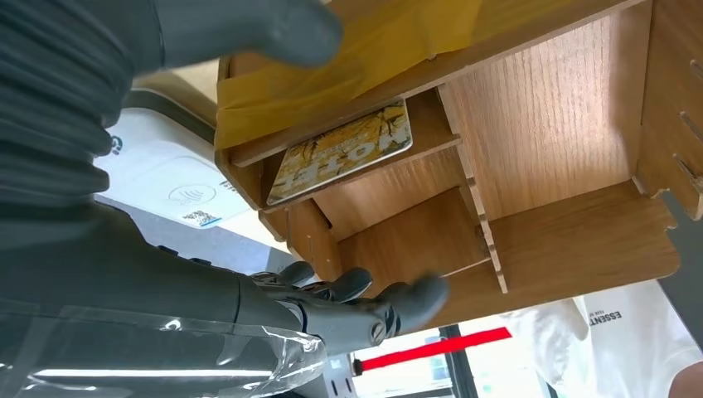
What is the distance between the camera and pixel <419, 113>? ~6.3 in
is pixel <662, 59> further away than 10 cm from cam yes
